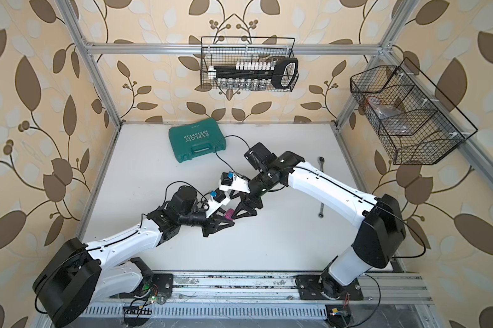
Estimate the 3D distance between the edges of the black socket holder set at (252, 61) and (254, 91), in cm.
11.5
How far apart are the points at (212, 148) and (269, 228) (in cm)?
42.4
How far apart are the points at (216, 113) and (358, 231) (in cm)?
88.5
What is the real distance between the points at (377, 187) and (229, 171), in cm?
72.3
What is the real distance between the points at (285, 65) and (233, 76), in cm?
19.1
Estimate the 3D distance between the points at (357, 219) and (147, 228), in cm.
46.6
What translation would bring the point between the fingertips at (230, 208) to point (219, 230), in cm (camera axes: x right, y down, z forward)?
-3.6, 6.4, -2.2
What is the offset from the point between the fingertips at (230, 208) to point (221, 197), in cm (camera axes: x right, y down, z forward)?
-3.4, -5.4, -7.9
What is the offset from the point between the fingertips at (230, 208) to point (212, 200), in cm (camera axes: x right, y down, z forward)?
-5.8, -4.3, -7.5
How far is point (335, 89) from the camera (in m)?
1.09
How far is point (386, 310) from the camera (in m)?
0.70
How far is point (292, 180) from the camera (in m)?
0.56
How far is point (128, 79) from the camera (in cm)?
107.6
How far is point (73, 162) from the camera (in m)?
0.90
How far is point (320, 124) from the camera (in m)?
1.22
